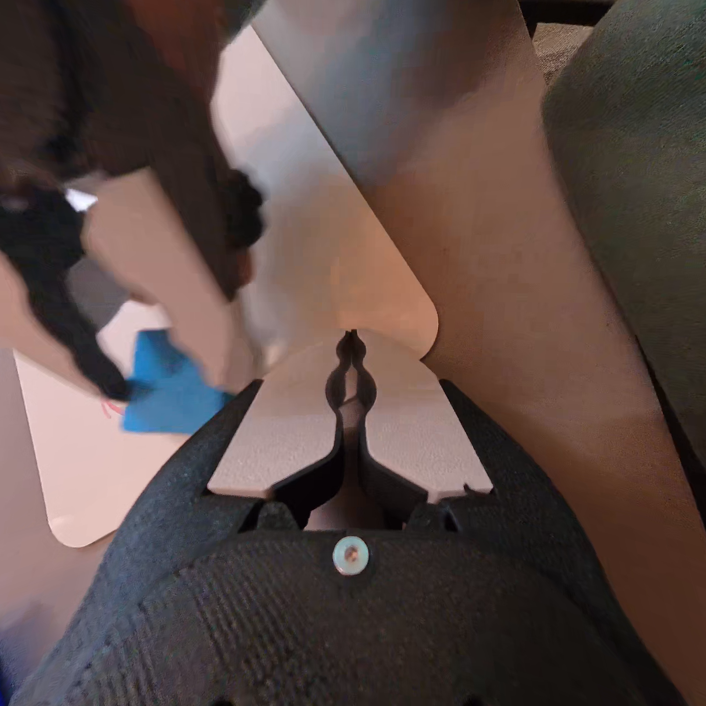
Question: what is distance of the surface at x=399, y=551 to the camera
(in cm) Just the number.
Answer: 5.1

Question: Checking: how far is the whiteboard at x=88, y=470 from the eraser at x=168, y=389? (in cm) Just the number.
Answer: 7.9

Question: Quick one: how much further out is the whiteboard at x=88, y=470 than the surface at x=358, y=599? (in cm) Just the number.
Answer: 11.7

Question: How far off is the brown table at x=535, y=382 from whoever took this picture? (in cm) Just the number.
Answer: 13.2

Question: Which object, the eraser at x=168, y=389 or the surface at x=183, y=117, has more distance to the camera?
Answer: eraser at x=168, y=389

